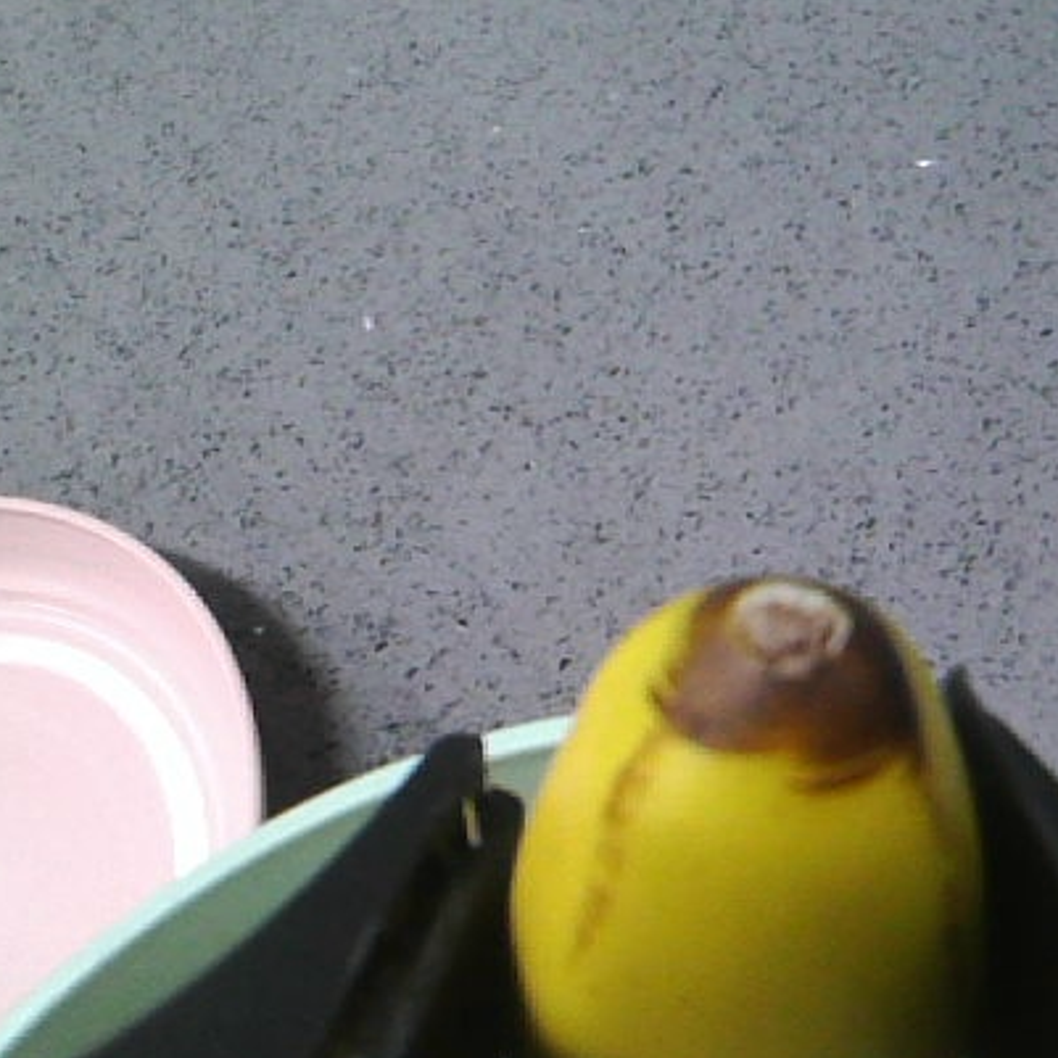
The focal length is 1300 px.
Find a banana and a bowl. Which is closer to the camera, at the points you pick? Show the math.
Banana: at (747, 890), depth ≈ 8.8 cm
Bowl: at (156, 951), depth ≈ 15.0 cm
Compare the depths: 8.8 < 15.0
Closer: banana
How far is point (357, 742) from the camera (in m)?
0.266
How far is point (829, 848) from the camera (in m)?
0.089
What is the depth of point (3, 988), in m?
0.246
